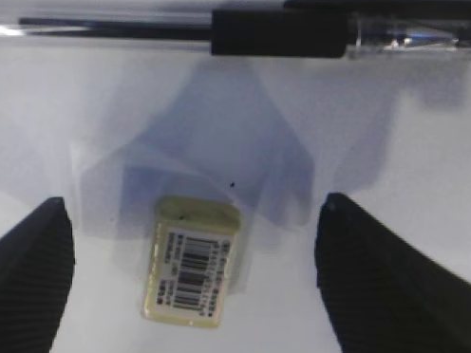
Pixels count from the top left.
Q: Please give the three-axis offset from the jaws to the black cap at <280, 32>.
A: That's 2.0 cm right, 4.6 cm up and 0.0 cm forward.
